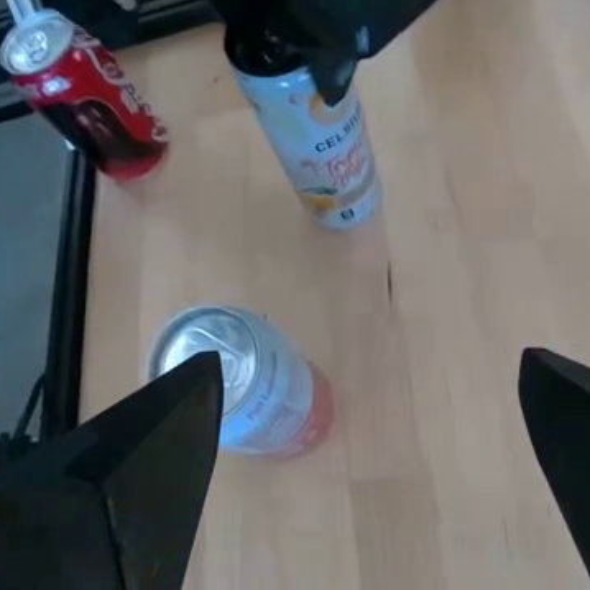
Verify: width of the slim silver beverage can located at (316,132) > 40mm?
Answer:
Yes
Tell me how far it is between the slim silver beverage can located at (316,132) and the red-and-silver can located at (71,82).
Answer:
I'd say 179mm.
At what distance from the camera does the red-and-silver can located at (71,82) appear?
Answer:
That's 347mm.
